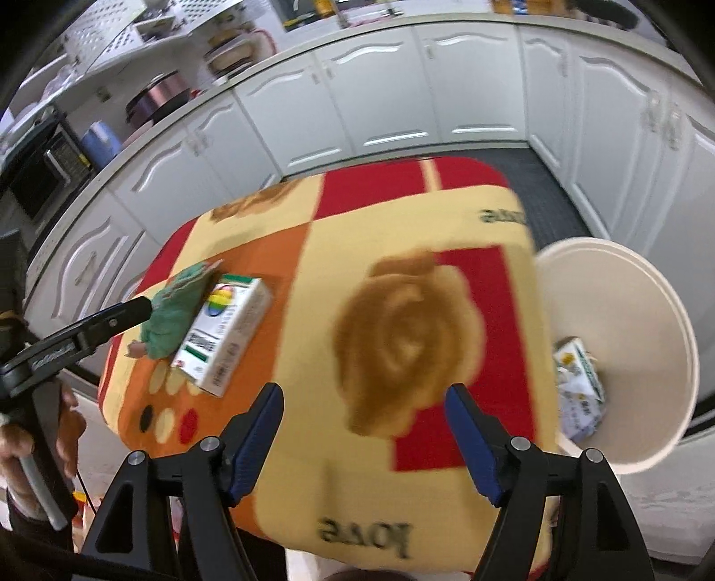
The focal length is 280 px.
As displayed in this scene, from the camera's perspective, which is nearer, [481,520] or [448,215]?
[481,520]

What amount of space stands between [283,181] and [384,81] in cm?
83.8

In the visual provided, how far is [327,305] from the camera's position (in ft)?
0.712

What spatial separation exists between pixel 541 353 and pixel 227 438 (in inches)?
6.91

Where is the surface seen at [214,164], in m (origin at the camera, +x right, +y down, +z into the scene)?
(-0.620, -0.651, 0.922)

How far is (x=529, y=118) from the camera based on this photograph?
2.858 ft

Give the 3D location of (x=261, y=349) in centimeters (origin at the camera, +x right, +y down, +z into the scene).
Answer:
(-8.1, 2.7, 21.6)

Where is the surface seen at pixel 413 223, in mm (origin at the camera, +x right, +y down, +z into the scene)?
(48, -84, 234)

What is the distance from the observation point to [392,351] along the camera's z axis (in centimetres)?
18.1

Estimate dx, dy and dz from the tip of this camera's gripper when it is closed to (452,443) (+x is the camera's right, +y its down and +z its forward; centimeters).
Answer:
(5.1, 3.5, 1.0)

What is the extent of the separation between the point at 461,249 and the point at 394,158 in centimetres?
134.7

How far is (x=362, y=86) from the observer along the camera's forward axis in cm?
94.0

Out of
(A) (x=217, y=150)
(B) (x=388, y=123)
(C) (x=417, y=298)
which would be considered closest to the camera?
(C) (x=417, y=298)

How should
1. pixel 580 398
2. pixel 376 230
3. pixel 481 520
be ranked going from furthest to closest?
pixel 580 398 → pixel 376 230 → pixel 481 520

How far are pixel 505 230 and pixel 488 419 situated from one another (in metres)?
0.179

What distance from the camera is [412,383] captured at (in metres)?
0.165

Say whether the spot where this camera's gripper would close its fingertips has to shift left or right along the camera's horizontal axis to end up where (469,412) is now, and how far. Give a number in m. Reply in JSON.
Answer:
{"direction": "right", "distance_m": 0.038}

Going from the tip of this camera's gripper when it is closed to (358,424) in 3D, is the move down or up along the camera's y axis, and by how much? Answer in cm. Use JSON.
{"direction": "down", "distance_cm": 2.9}

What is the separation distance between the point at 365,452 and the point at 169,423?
19.4 cm

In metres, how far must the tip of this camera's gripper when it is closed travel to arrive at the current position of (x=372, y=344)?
0.061

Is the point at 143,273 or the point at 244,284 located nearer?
the point at 244,284

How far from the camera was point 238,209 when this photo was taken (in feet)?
1.213

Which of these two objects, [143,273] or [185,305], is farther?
[143,273]

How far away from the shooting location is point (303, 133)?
119.4 cm

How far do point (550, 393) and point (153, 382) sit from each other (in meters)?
0.365

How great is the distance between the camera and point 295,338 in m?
0.211

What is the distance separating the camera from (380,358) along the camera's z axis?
0.592ft
